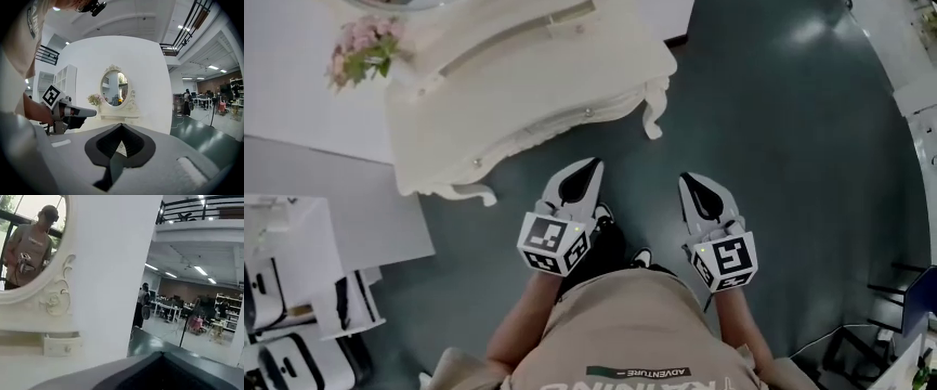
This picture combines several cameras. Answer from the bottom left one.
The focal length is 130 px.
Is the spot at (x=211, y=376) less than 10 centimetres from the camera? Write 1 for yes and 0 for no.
1

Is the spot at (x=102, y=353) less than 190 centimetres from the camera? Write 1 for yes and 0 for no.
1

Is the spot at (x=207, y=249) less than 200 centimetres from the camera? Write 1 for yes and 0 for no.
0

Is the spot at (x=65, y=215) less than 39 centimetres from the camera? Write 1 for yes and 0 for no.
0

